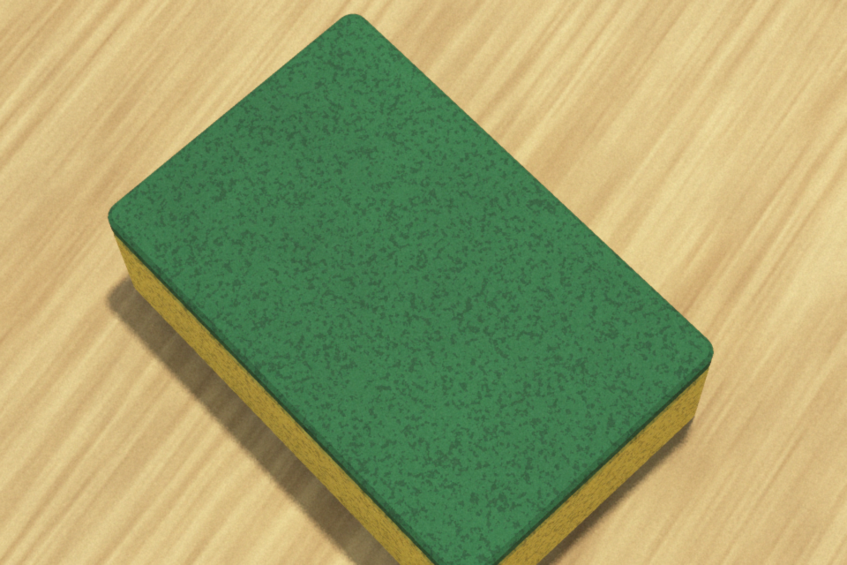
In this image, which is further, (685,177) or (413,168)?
(685,177)

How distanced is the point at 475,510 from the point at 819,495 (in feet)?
0.28

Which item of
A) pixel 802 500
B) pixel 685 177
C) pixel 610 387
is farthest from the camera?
pixel 685 177

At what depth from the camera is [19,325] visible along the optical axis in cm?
47.0

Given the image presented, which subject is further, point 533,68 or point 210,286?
point 533,68

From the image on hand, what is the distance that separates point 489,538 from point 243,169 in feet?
0.31

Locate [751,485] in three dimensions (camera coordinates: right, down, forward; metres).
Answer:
(0.071, 0.044, 0.453)

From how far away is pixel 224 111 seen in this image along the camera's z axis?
0.49 meters

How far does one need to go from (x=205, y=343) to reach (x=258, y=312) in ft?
0.08

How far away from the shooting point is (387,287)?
0.43 metres

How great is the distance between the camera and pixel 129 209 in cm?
43.9

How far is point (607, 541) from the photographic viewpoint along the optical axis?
0.45m

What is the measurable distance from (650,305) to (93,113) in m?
0.14

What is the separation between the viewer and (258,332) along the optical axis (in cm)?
42.8

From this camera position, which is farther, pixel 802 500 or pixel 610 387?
pixel 802 500

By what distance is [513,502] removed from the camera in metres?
0.41

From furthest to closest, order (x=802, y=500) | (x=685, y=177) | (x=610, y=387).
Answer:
(x=685, y=177), (x=802, y=500), (x=610, y=387)

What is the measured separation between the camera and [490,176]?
44.0 cm

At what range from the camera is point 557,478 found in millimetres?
415

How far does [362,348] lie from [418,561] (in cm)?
4.5

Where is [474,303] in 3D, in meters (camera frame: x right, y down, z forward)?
(0.010, 0.004, 0.429)

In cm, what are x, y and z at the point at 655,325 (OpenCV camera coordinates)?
(4.7, 0.9, 42.7)

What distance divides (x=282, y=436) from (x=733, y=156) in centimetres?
12.3
